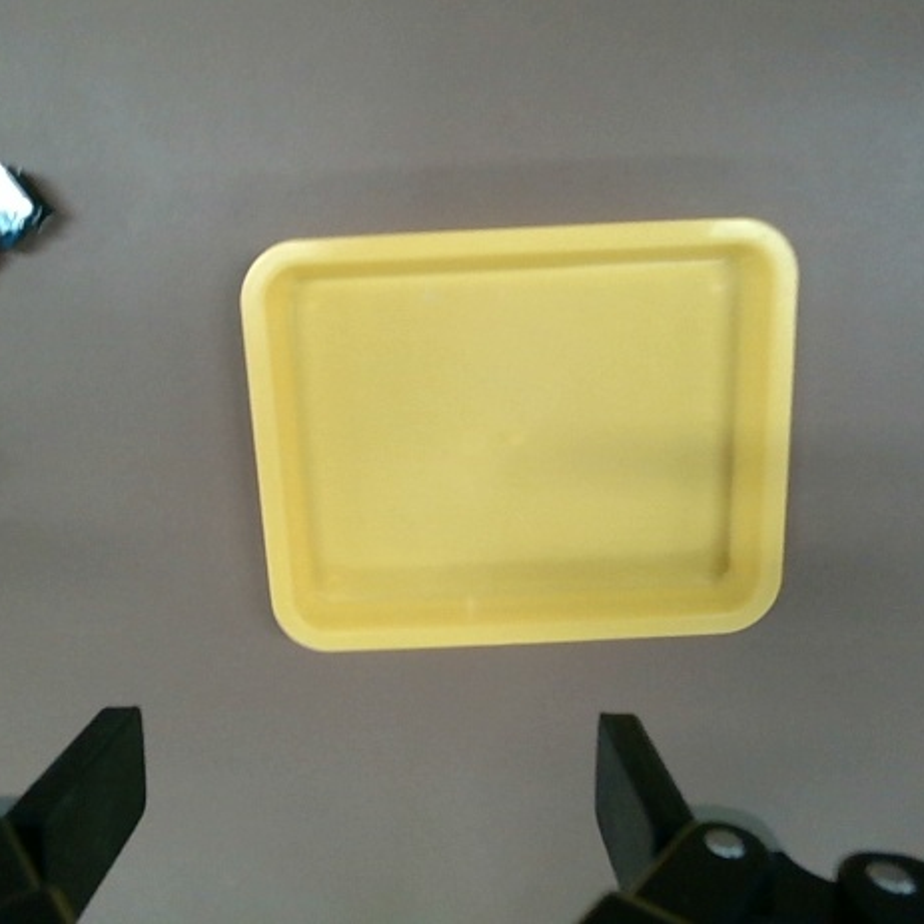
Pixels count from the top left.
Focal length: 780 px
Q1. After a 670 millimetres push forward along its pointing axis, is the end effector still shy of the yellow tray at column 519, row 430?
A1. nope

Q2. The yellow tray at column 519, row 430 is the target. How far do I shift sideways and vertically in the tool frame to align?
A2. 7.3 centimetres to the right; 3.2 centimetres up

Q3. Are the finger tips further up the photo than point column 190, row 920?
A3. yep

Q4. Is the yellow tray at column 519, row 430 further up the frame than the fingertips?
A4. yep

